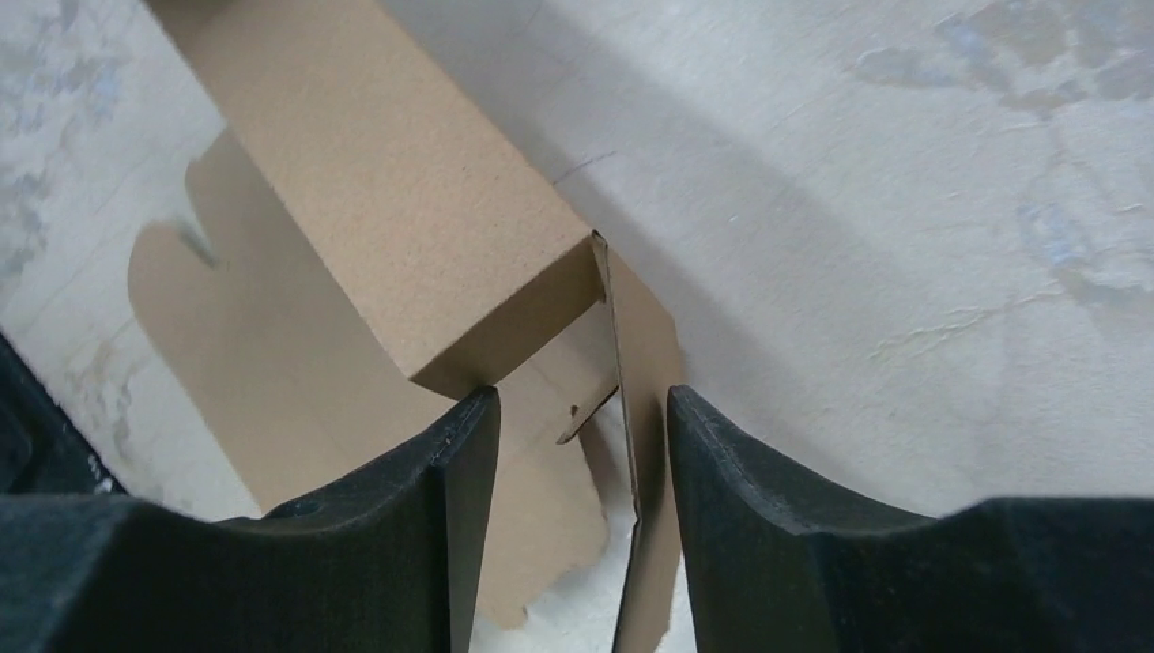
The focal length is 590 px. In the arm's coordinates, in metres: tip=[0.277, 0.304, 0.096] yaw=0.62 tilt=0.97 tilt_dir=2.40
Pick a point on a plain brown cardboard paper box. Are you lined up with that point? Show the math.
Plain brown cardboard paper box: at (306, 400)
Going straight down, the gripper lands at: (646, 385)
Offset right in the image ≈ -0.158 m
Offset up in the image ≈ -0.009 m
Image right, in the arm's axes = (cos(yaw), sin(yaw)) = (cos(0.62), sin(0.62)) = (0.814, 0.581)
Image up, in the arm's axes = (-sin(yaw), cos(yaw)) = (-0.581, 0.814)
Move = offset right × image right + offset up × image up = -0.158 × (0.814, 0.581) + (-0.009) × (-0.581, 0.814) = (-0.123, -0.099) m
New position = tip + move = (0.277, 0.304) + (-0.123, -0.099) = (0.154, 0.205) m
Distance to move = √((-0.123)² + (-0.099)²) = 0.158 m
Lined up (within 0.02 m)? 0.158 ≥ 0.02, so no
